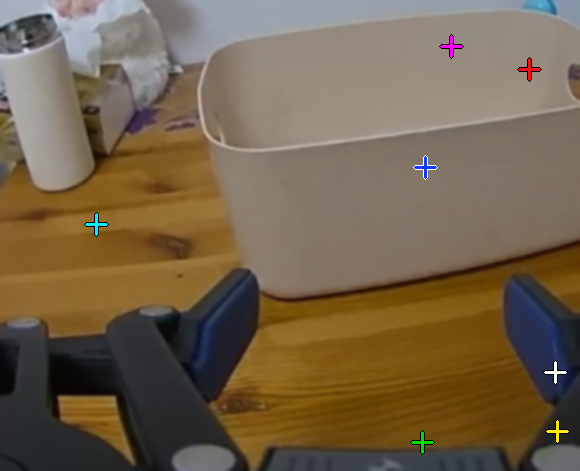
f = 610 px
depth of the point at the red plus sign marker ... 0.502 m
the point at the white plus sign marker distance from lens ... 0.102 m
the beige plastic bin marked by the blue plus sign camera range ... 0.329 m
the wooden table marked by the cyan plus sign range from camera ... 0.498 m
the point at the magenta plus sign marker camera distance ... 0.498 m
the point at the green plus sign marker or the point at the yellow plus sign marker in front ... the point at the yellow plus sign marker
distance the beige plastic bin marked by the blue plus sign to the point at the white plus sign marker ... 0.237 m
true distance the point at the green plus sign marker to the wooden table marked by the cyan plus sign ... 0.323 m
